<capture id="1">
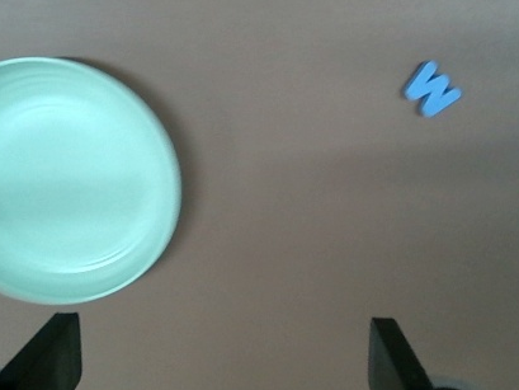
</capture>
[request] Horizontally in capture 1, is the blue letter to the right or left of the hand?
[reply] Right
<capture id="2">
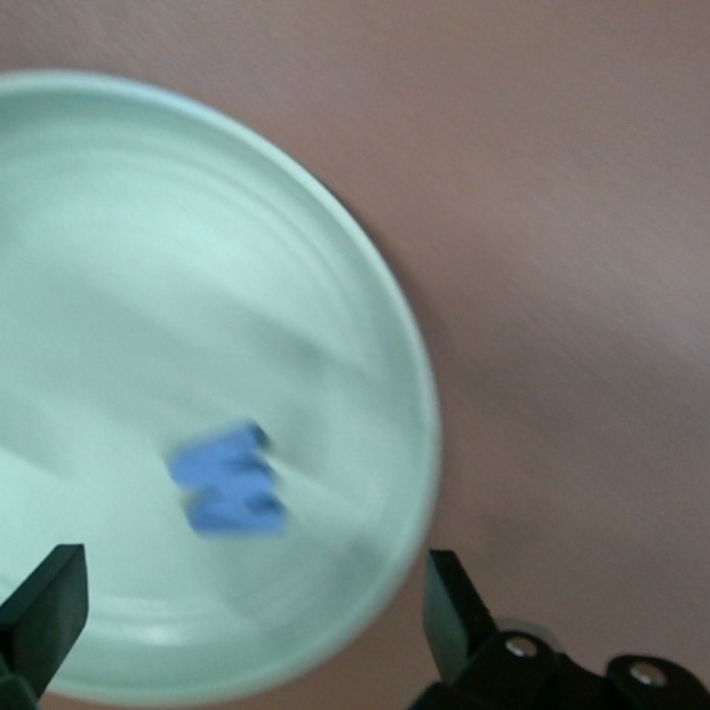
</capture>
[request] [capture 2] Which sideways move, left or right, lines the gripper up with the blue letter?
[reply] Left
